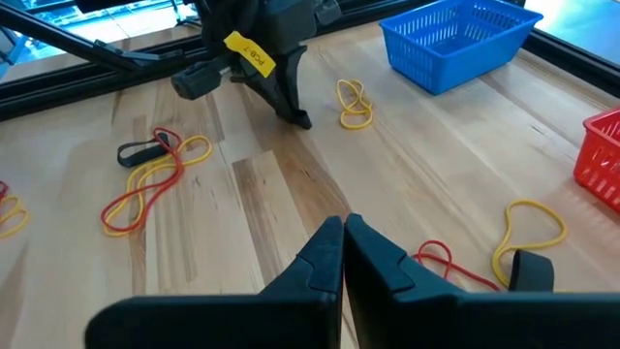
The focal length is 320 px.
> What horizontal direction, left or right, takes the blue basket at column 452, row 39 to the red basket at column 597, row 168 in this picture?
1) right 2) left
1
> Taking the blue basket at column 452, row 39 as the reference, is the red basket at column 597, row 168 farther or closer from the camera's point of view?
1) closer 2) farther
1
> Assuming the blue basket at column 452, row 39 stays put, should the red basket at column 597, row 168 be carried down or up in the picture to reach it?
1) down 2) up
2
